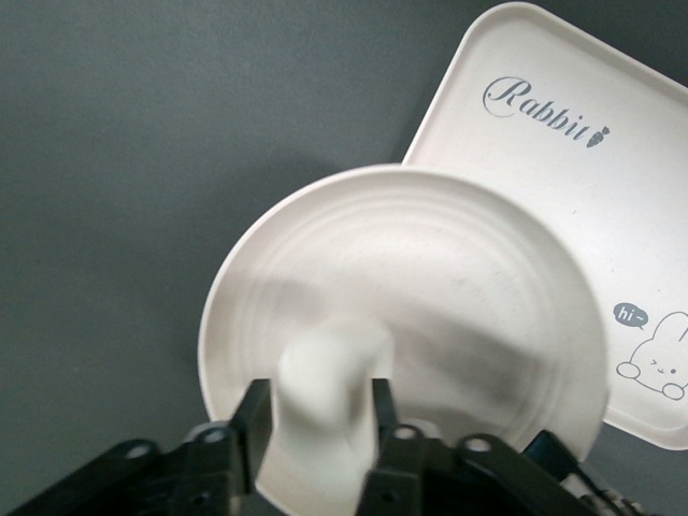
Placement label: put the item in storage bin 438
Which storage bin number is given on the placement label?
Bin 438
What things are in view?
A round dish, a rectangular tray with printing on it, a smooth pale object, and a black gripper on a dark grey surface.
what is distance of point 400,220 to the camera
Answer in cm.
20.9 cm.
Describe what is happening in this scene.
A black two-jaw gripper is at the bottom of the view, with a blurry, smooth off-white object between its jaws. Below it is a round cream plate, which overlaps a pale rectangular tray with printed decorations. Everything is set against a plain dark grey surface.
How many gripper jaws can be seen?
There are two gripper jaws.
